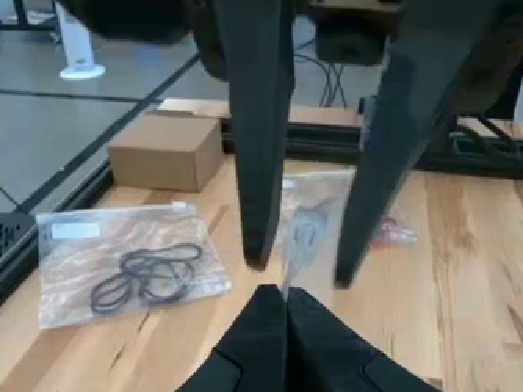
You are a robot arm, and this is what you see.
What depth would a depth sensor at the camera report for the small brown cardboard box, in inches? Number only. 22.6
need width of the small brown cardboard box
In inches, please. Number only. 5.5
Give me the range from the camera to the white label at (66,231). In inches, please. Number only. 19.7
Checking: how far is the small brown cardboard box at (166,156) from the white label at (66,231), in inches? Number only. 5.6
